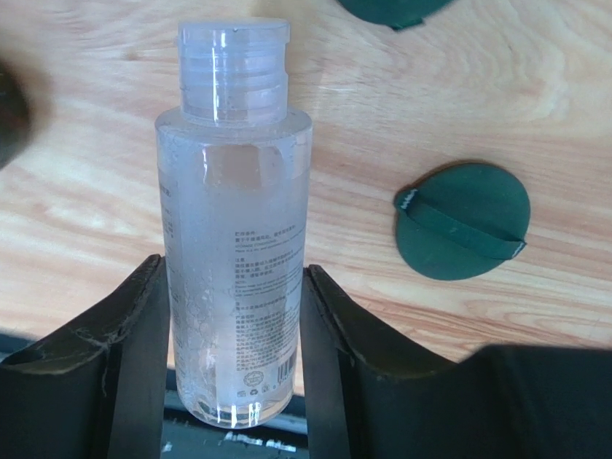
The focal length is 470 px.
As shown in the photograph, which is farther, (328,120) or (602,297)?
(602,297)

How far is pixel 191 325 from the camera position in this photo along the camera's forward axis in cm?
12.7

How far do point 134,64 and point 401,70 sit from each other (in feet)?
0.315

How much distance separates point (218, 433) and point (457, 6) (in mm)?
229

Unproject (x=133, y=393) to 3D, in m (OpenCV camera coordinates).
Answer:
(-0.028, 0.027, 0.074)

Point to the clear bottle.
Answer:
(233, 177)

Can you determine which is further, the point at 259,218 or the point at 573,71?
the point at 573,71

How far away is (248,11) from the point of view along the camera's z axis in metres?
0.158

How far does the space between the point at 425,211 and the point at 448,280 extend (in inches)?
1.72

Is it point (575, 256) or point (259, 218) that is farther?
point (575, 256)

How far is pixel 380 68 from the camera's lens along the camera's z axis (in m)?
0.172

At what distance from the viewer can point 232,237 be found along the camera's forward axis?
0.376 feet

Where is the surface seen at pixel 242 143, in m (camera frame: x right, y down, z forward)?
(-0.014, -0.019, 0.104)

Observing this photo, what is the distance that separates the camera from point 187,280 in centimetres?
12.2

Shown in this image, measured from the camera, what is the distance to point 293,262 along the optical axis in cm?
12.8

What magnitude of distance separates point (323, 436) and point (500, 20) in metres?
0.150

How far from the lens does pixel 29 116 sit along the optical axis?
165 mm

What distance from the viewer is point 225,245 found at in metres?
0.116
